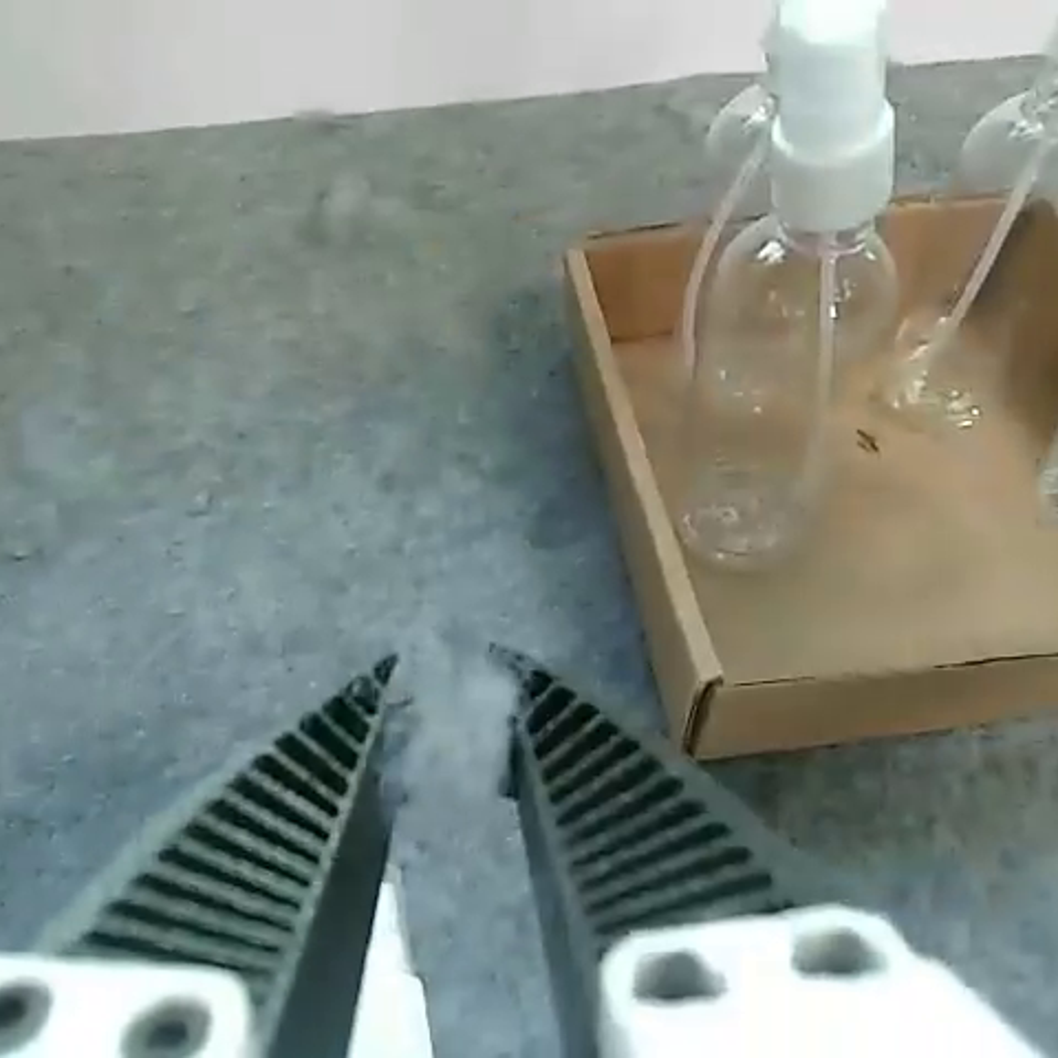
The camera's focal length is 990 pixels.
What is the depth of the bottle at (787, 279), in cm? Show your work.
Real size ≈ 4.0 cm
Edges: (719, 262), (896, 307)
Apparent size = √((896 − 719)² + (307 − 262)²) = 183 px
Depth = focal length × real size ÷ apparent size = 990 × 4.0 ÷ 183 = 21.6 cm
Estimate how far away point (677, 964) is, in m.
0.078
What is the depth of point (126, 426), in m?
0.318
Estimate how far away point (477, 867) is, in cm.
23.2
